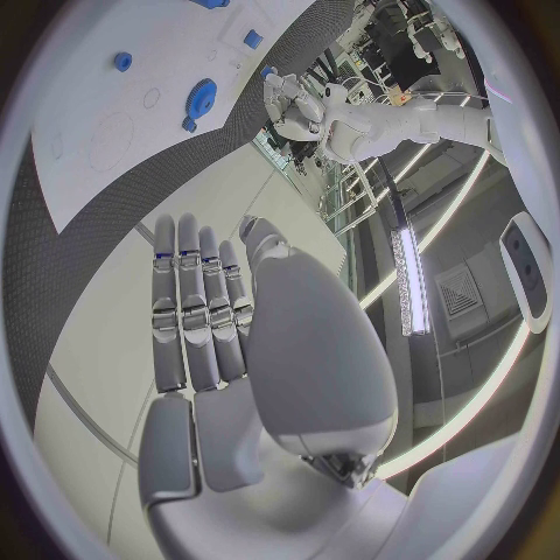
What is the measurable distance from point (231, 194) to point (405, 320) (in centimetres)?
128.1

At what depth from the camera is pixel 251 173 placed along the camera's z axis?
119.1 cm

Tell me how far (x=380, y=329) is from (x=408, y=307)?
2.31m

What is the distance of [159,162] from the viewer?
0.655 feet

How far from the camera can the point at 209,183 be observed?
1.10 m

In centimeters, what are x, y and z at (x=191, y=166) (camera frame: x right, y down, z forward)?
(-20.6, -22.7, 32.5)

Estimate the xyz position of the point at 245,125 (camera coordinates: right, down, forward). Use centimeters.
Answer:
(-9.4, -39.9, 41.3)

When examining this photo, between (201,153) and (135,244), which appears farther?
(135,244)

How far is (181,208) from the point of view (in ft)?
3.41

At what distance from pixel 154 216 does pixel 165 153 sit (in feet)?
3.46

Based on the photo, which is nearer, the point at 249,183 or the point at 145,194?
the point at 145,194

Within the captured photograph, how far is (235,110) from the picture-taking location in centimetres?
28.6

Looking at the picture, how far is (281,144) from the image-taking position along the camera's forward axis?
1.57 meters

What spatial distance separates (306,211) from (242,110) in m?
1.09

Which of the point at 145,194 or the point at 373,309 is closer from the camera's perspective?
the point at 145,194

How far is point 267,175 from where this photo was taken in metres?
1.23

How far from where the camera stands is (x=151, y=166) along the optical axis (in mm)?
185
